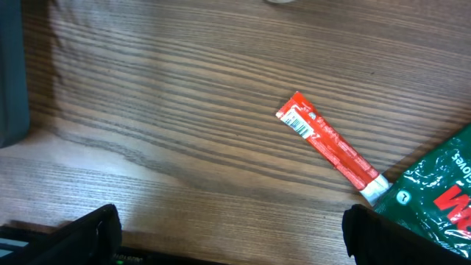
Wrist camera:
Q1. side-to-side offset of the green pouch from fingertips
Roughly is fine.
A1. right: 198 mm

Q2. How far is the green pouch in front of your fingers, counting only the direction they point? Roughly is fine.
A2. 120 mm

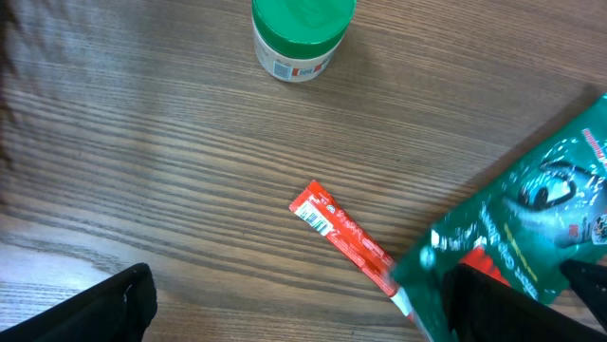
Q3. side-to-side offset of the jar from fingertips
Roughly is fine.
A3. left: 2 mm

Q4. How far is the jar in front of your fingers, counting only the direction they point? Roughly is fine.
A4. 137 mm

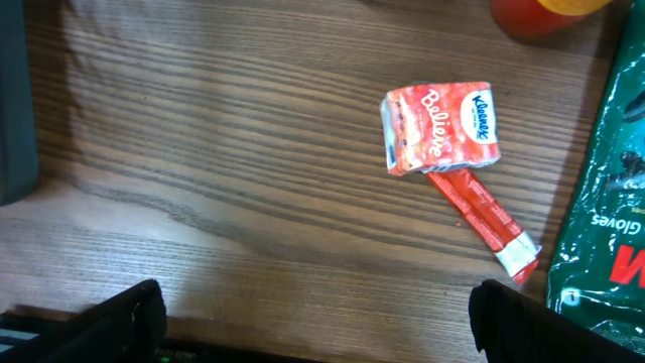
Q5. side-to-side offset of the green pouch from fingertips
Roughly is fine.
A5. right: 208 mm

Q6. How far is the green pouch in front of your fingers, counting only the direction they point? Roughly is fine.
A6. 120 mm

